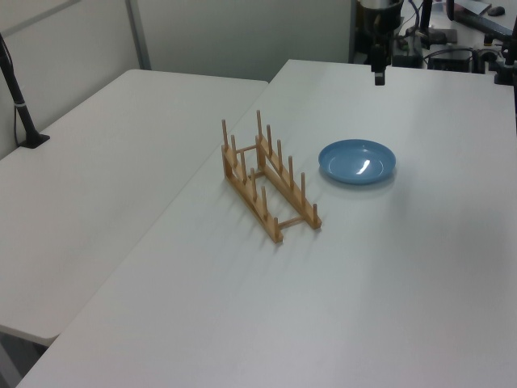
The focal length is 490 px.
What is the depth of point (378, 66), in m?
1.065
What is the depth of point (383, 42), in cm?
105.0
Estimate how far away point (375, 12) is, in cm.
103.2
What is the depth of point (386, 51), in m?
1.068
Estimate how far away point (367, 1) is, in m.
1.006
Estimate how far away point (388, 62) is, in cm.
116.6
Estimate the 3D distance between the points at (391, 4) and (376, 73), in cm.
14.9
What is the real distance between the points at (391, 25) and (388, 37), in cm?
5.4
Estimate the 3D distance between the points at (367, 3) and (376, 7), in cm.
2.1
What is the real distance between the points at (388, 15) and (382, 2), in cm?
3.5
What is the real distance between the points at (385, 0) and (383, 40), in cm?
8.7
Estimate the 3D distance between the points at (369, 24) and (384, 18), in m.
0.034
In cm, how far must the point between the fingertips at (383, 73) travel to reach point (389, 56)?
4.9
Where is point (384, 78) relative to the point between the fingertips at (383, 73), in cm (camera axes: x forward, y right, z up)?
-4.8, -1.0, -2.1
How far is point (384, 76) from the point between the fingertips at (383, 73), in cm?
5.5
